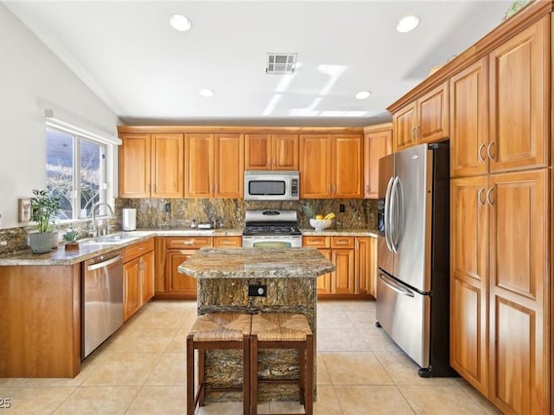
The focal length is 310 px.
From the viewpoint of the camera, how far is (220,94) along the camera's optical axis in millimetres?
3901

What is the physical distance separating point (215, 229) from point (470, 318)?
3.21 m

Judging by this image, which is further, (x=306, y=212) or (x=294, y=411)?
(x=306, y=212)

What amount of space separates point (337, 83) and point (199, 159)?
2.08 m

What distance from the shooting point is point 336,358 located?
8.91ft

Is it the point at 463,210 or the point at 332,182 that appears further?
the point at 332,182

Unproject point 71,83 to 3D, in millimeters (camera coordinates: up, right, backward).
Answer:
(1299, -2146, -3222)

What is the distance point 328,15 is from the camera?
2.69m

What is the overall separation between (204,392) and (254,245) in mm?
2204

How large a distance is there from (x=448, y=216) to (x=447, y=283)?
1.70 ft

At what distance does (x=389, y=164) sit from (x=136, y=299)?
121 inches

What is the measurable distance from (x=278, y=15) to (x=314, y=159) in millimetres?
2091

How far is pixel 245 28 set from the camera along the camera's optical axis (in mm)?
2805

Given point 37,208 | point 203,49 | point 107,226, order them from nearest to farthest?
point 37,208, point 203,49, point 107,226

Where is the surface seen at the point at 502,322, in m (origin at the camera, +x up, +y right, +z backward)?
(-0.67, 1.31, -1.88)

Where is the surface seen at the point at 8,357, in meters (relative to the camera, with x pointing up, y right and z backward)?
(-1.11, -2.00, -2.28)

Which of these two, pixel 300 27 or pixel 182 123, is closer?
pixel 300 27

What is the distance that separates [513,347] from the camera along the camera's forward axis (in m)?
1.79

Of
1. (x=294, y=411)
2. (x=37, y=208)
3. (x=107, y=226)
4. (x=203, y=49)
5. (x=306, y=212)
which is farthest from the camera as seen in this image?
(x=306, y=212)

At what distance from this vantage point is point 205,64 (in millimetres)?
3307

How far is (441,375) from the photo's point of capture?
2.45m

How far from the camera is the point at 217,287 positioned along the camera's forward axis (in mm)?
2010

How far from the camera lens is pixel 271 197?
14.4ft
